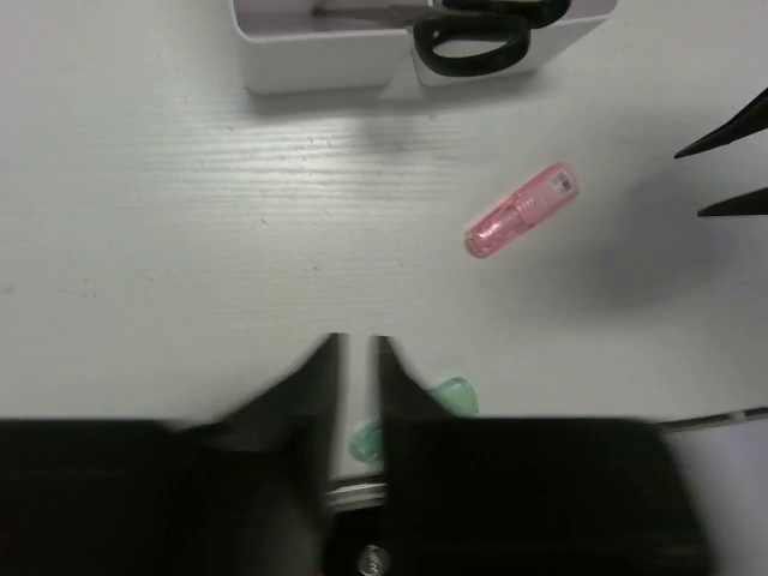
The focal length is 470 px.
Query: Wider than 0.067 m? I mean the pink highlighter located at [553, 189].
A. No B. Yes
Result: A
Query: From this vantage point, how far off is the scissors located at [486, 21]?
A. 0.36 m B. 0.19 m C. 0.10 m D. 0.05 m
Result: B
Query: Find the distance between the pale green translucent marker located at [454, 393] and the camera.
A. 0.17 m B. 0.30 m C. 0.53 m D. 0.10 m
Result: D
Query: the depth at the pink highlighter located at [553, 189]?
A. 0.31 m B. 0.14 m
Result: A
